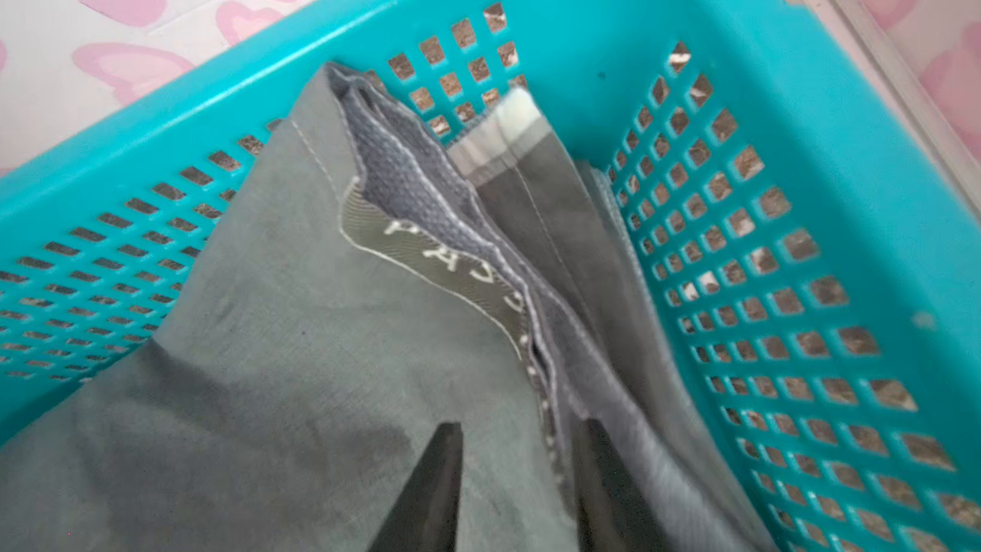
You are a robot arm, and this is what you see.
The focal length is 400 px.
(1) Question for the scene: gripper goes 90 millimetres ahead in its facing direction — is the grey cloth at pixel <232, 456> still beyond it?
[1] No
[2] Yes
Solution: [1]
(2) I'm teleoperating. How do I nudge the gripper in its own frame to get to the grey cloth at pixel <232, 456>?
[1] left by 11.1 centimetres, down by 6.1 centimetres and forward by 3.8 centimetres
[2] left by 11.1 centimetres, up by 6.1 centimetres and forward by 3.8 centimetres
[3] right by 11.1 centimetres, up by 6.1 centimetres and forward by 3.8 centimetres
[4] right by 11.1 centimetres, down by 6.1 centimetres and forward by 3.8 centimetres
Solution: [1]
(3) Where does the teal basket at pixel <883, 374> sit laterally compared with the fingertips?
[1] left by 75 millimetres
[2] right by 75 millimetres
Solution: [2]
